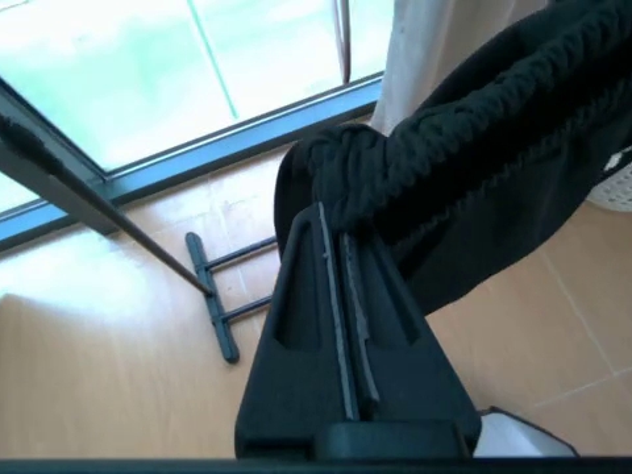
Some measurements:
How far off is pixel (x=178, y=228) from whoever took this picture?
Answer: 1332 millimeters
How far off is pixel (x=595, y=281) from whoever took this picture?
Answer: 1215 millimeters
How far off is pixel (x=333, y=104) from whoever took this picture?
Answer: 1406 millimeters
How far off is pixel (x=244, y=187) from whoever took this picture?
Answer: 1372 millimeters
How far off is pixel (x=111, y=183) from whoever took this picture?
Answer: 1359 millimeters
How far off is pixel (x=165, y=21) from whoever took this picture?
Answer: 1020 millimeters
